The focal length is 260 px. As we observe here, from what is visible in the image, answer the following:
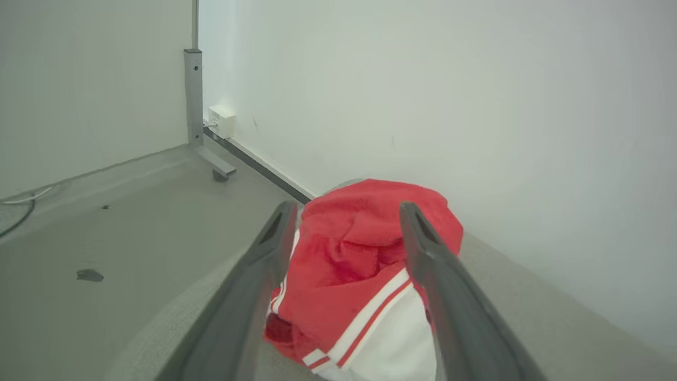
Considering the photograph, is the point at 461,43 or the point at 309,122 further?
the point at 309,122

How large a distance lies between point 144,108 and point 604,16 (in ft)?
3.38

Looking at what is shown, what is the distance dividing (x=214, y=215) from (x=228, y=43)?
0.55m

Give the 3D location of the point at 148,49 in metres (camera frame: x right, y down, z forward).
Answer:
(-0.484, -0.387, 0.623)

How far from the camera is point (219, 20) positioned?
2.551 feet

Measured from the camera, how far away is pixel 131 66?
61.4 centimetres

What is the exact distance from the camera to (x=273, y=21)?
68.9 centimetres

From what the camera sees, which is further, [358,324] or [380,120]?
[380,120]

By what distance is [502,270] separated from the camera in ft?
1.26

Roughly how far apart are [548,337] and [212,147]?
1125 mm

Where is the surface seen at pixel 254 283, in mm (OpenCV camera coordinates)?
(-25, 24, 75)

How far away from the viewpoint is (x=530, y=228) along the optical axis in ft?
1.88

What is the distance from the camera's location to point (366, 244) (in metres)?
0.22

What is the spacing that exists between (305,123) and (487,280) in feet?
2.04

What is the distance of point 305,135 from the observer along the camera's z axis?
78.8 centimetres

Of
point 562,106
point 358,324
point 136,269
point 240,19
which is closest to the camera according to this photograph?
point 358,324

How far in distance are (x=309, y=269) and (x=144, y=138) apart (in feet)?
2.64

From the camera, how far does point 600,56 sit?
412 mm

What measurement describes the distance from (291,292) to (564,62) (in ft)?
1.96

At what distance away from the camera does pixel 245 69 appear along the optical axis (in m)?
0.80

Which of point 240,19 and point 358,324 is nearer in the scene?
point 358,324

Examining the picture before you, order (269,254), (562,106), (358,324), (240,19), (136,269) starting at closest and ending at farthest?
(269,254) → (358,324) → (562,106) → (136,269) → (240,19)

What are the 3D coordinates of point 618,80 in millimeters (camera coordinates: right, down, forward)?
(481, -211, 411)
